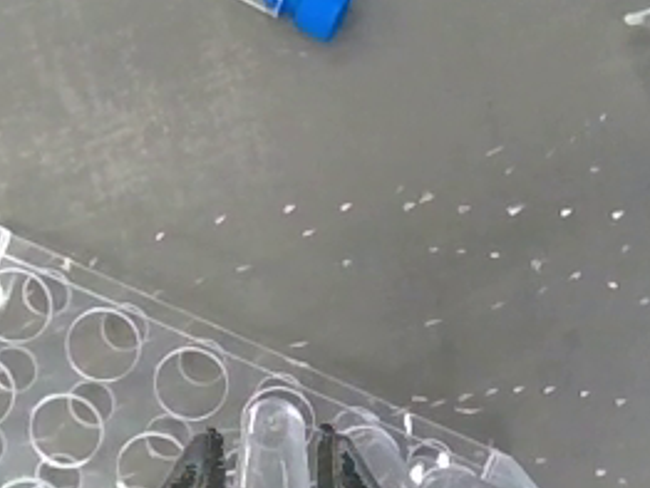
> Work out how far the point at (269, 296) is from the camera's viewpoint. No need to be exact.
~22 centimetres.
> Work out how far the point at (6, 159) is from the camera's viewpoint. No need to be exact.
~22 centimetres.
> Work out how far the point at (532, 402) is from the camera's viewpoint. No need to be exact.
~23 centimetres.
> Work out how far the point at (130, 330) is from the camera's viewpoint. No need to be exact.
~22 centimetres.
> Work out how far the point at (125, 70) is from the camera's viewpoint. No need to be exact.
~22 centimetres.
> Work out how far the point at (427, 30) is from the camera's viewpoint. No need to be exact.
~22 centimetres.
